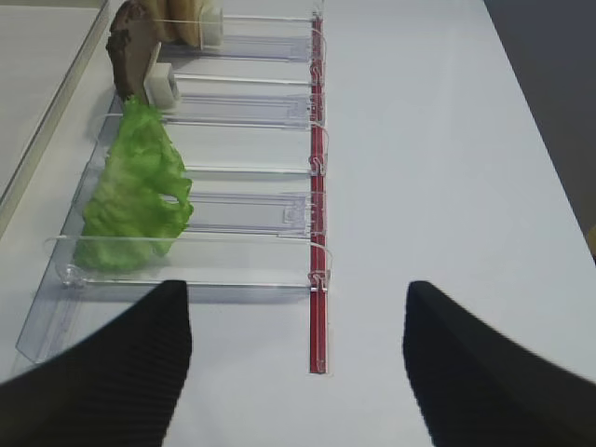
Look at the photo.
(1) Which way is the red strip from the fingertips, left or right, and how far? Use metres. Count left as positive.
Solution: -0.016
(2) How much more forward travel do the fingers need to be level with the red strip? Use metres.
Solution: 0.204
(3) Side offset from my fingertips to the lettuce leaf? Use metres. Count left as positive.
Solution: 0.103
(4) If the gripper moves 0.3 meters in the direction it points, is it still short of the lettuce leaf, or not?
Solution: No.
